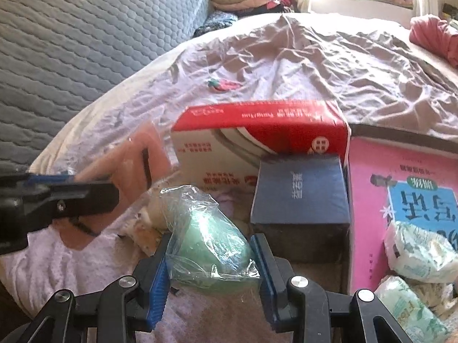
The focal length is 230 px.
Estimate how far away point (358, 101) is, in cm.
33.5
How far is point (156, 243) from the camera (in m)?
0.20
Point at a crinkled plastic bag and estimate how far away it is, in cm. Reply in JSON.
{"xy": [208, 252], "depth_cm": 9.5}
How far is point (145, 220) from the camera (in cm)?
20.9
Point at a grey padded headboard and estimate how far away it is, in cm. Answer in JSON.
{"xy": [62, 38], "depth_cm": 47.6}
